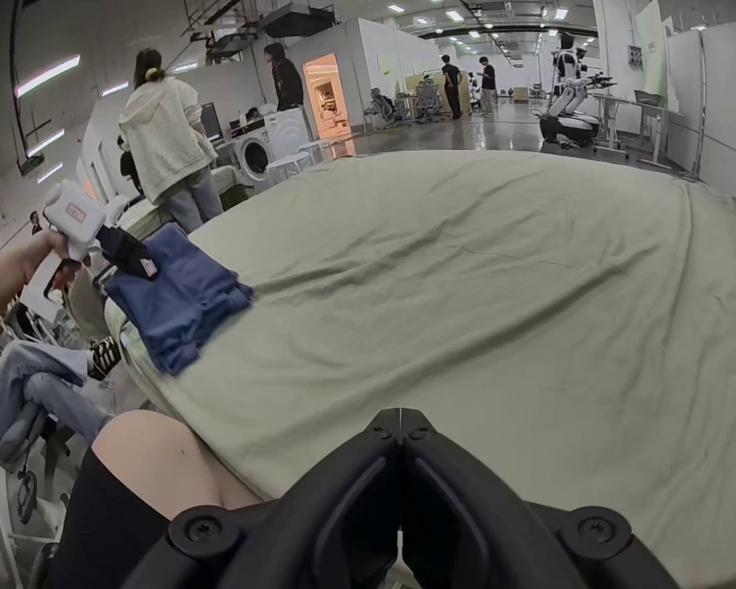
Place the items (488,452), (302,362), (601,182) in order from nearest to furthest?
1. (488,452)
2. (302,362)
3. (601,182)

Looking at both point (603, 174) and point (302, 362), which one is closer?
point (302, 362)

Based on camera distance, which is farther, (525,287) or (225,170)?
(225,170)

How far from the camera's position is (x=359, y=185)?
77.6 centimetres

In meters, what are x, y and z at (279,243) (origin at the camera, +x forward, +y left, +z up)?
(0.556, 0.179, 0.102)

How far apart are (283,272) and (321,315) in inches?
5.75

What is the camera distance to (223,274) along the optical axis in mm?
406

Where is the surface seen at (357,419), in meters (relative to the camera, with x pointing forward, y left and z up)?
(0.223, 0.010, -0.103)

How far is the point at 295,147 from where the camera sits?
261.7 cm

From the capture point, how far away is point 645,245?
30.3 centimetres

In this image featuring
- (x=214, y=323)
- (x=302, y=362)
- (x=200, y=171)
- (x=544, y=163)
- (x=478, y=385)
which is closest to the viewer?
(x=478, y=385)

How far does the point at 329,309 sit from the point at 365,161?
89.0 centimetres

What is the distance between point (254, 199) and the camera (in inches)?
39.28

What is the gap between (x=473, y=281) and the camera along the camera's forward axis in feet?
1.087

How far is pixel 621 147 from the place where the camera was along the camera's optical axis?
2.535 m

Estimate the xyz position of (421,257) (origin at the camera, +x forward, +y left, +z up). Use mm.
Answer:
(396, -75, 53)

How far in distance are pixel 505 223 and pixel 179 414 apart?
1.771 feet

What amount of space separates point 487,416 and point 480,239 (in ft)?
0.943

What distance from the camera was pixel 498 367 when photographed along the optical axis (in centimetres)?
22.8

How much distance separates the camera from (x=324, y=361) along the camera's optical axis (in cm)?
28.4

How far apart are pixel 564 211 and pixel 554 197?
7.8 centimetres

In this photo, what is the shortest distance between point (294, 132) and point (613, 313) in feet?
10.020

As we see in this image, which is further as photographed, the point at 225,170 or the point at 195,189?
the point at 225,170
